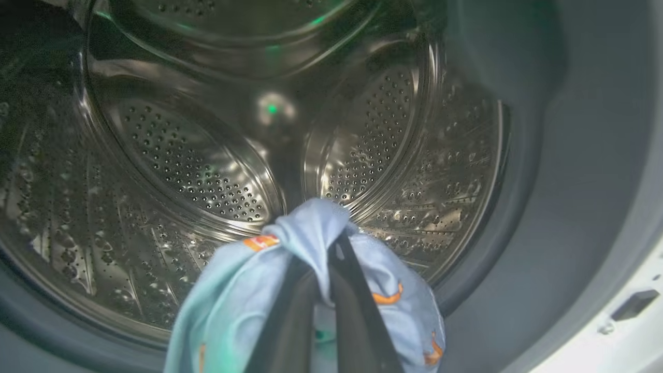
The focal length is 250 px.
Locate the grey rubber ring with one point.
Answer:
[543,207]

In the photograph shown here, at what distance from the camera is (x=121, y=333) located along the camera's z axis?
18.0cm

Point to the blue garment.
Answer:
[223,295]

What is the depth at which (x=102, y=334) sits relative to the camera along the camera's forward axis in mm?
166

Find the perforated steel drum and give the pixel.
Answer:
(182, 166)

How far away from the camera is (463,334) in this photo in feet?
0.60

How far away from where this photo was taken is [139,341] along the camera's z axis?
186 mm

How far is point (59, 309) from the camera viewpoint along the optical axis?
5.89 inches
